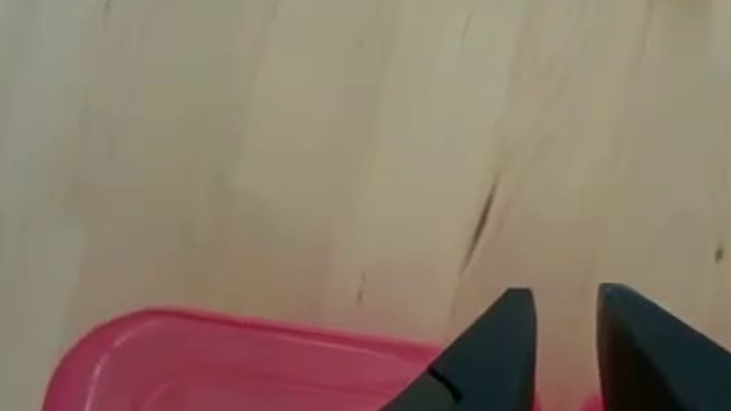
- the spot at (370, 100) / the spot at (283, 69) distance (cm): 3.7
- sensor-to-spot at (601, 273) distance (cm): 24.5
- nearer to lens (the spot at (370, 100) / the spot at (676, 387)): spot at (676, 387)
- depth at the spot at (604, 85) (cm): 25.1
